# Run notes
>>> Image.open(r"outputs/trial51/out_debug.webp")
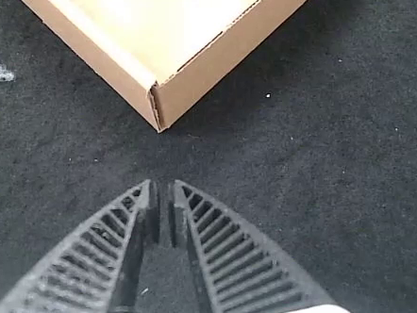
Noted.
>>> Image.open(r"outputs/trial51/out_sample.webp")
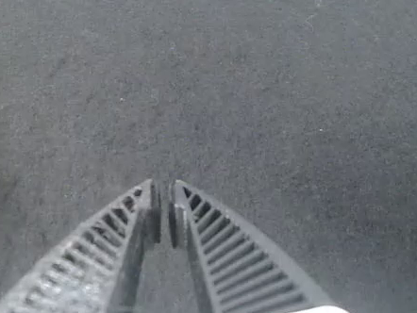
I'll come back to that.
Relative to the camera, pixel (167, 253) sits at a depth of 0.235 metres.
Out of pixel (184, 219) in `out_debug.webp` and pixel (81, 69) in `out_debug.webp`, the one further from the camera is pixel (81, 69) in `out_debug.webp`.
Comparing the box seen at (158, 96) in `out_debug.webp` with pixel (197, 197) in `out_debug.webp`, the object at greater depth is the box seen at (158, 96) in `out_debug.webp`.
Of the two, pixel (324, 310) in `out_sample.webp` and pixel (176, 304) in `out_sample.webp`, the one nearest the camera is pixel (324, 310) in `out_sample.webp`.
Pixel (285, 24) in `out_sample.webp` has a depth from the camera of 0.286 metres.
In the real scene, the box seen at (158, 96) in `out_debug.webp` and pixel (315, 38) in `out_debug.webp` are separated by 0.109 metres, point to point.
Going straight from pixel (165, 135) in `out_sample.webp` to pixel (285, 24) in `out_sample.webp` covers 0.111 metres.
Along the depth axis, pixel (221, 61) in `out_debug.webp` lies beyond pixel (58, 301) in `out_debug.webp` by 0.125 metres.
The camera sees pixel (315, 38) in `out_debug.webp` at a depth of 0.244 metres.
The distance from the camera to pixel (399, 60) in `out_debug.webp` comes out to 0.238 metres.
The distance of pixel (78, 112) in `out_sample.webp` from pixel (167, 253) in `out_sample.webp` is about 0.112 metres.
